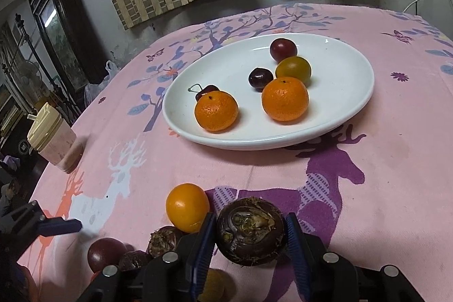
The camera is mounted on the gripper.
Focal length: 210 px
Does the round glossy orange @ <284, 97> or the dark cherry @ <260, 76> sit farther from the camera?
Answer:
The dark cherry
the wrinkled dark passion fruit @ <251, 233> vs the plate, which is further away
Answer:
The plate
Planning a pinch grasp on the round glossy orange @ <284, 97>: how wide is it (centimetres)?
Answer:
4.4 centimetres
